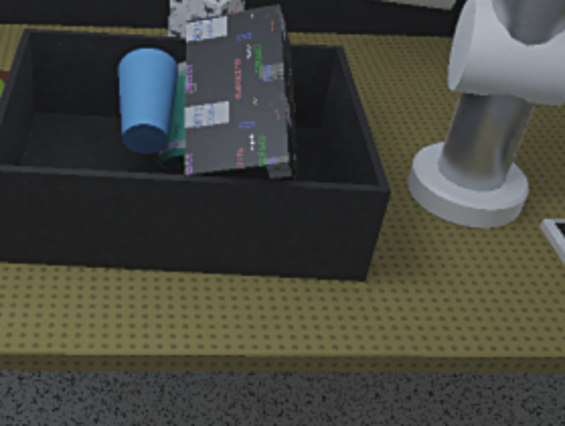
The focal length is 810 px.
1. Depth to the box at (239, 96), please.
[1] 80.3 cm
[2] 153.3 cm
1
2. Please tell me the depth of point (165, 96) as seen from the camera.
[1] 86.8 cm
[2] 47.9 cm
1
3. When you look at this picture and think about how far things are from the camera, which would you say is nearer, point (327, 90) or the cup at (146, 98)?
[1] point (327, 90)
[2] the cup at (146, 98)
2
4. How far is point (49, 147) from me, looking through this camera?
[1] 55.3 cm
[2] 31.2 cm
[3] 98.1 cm
3
